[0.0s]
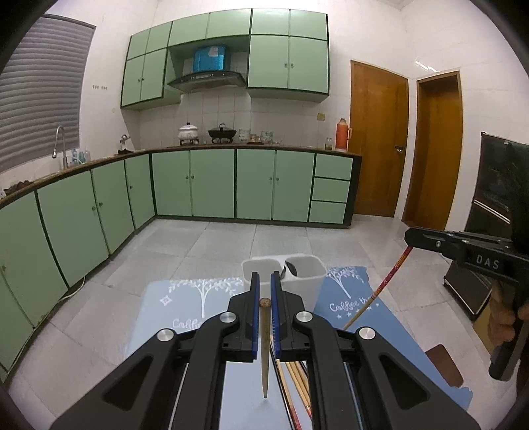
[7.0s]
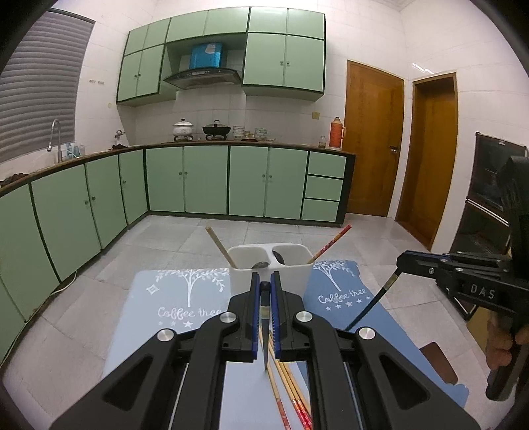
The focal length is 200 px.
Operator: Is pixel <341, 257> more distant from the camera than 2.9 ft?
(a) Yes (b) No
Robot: a
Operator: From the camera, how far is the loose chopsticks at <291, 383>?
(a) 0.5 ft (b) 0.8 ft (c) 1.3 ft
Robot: b
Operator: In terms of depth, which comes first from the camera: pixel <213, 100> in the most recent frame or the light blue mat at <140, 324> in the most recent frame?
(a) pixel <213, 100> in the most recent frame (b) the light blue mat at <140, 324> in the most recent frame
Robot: b
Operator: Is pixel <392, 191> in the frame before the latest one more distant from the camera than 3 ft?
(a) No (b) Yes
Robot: b
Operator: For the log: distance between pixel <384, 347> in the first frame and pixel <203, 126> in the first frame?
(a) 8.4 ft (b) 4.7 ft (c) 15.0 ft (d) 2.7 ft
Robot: a
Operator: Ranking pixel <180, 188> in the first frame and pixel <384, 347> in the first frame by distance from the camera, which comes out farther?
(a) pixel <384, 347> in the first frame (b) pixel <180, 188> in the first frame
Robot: b
